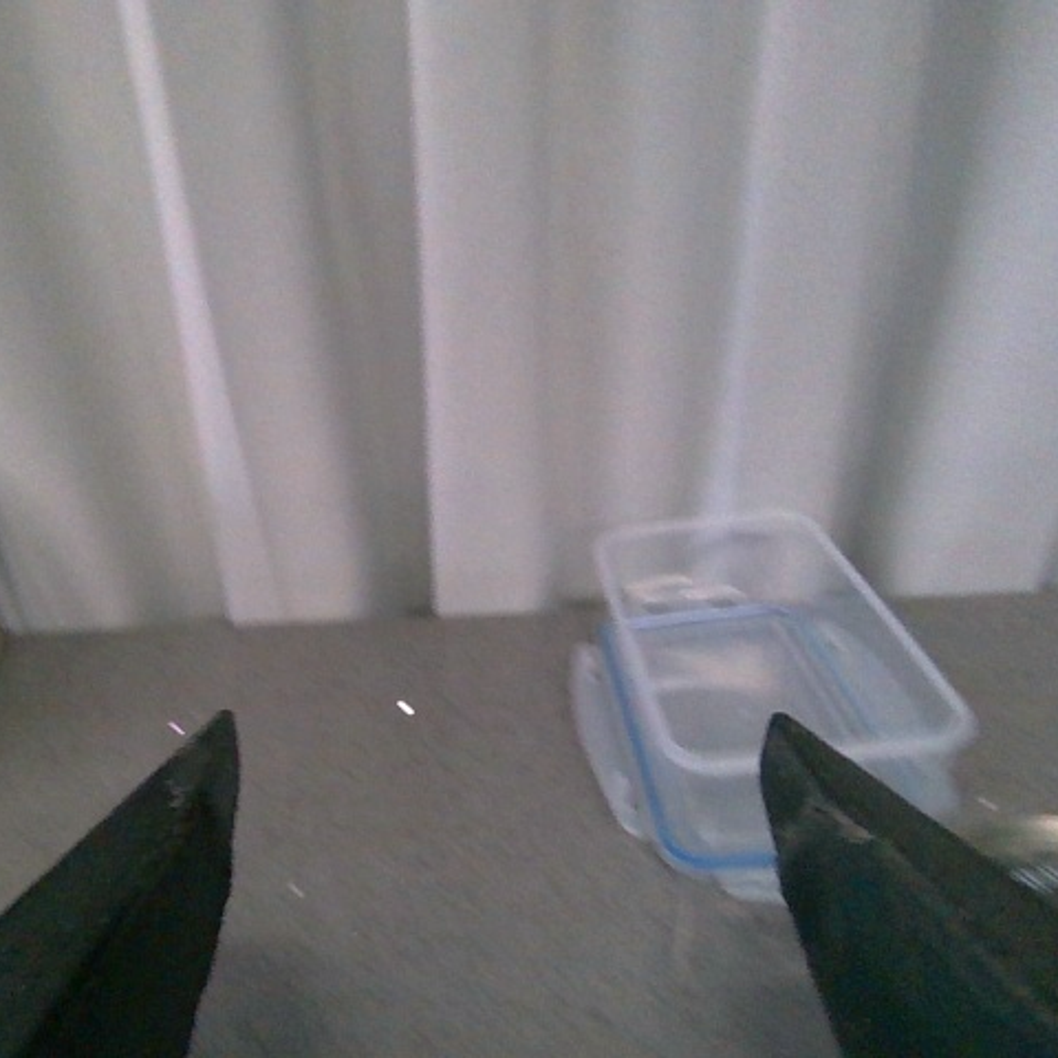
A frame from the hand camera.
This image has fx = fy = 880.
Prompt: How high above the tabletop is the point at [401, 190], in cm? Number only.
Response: 27.1

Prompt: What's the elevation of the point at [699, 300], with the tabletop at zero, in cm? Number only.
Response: 20.0

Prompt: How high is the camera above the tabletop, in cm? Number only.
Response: 33.1

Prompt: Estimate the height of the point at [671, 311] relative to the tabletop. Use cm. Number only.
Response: 19.5

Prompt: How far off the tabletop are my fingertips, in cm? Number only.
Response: 26.3

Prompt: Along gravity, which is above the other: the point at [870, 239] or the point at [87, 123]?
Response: point at [87, 123]

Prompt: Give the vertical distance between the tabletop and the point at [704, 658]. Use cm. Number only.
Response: 0.0

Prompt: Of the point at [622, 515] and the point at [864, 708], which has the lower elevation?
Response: point at [864, 708]

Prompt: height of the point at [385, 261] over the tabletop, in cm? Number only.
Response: 23.4

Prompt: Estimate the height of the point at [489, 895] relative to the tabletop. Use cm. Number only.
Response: 0.0

